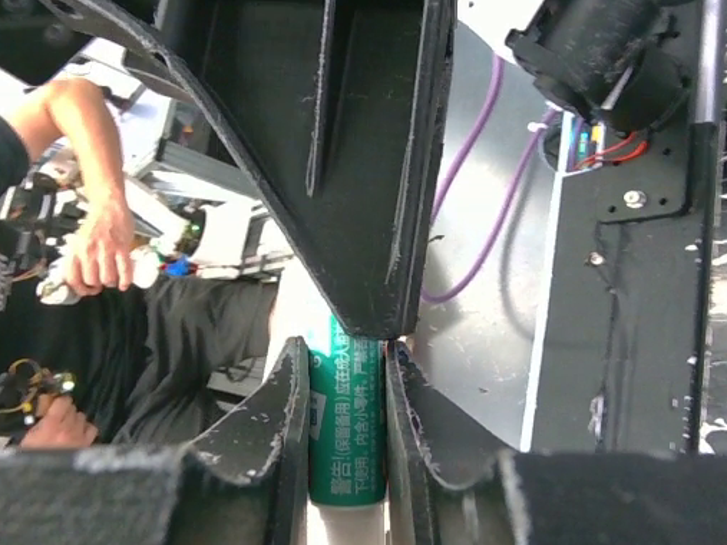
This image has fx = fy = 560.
The estimated depth of the green glue stick at column 347, row 422 from the camera is 12.3 centimetres.
The estimated depth of the spot at column 400, row 165 from the camera is 12.1 centimetres.
The estimated depth of the spot at column 151, row 356 from the camera is 101.4 centimetres.
